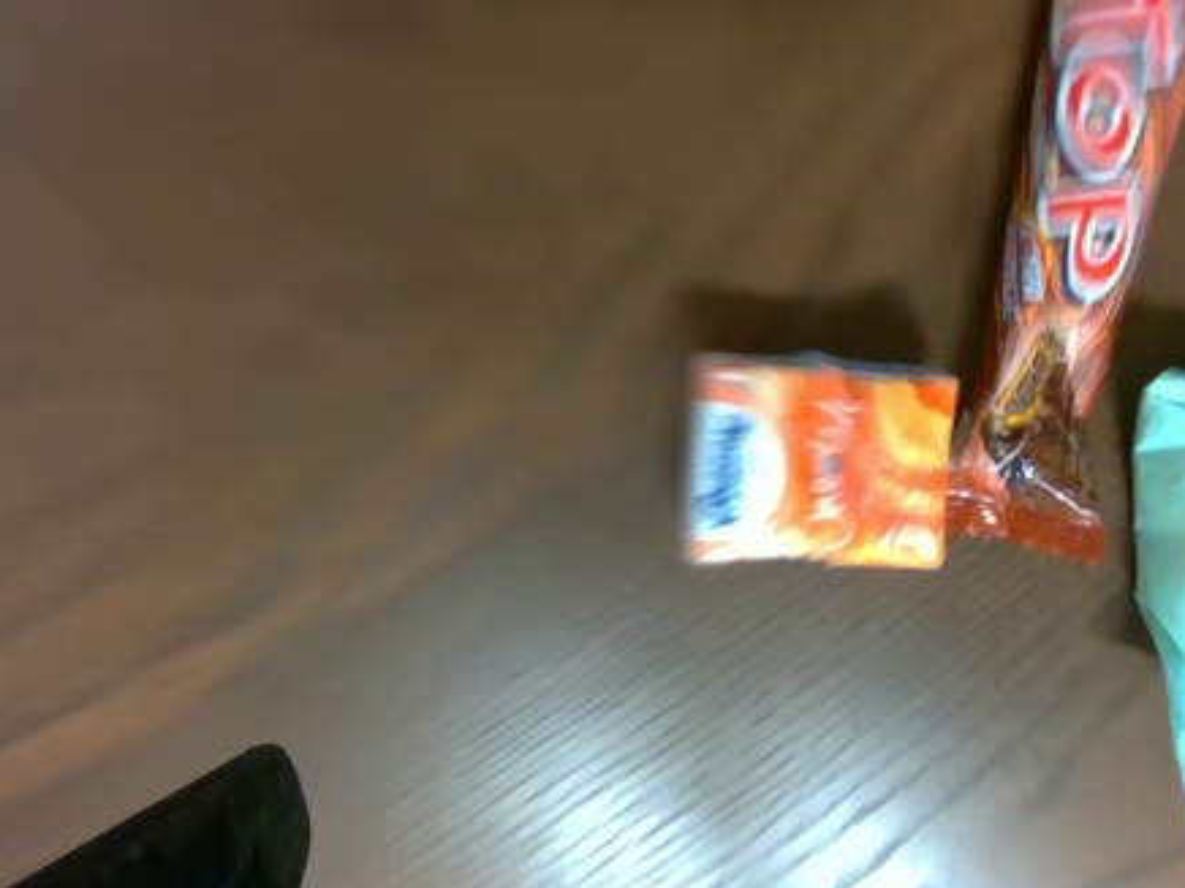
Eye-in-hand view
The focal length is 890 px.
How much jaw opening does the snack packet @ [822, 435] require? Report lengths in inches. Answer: 2.8 inches wide.
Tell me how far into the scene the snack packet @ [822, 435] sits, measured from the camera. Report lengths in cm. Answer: Roughly 25.0 centimetres from the viewpoint.
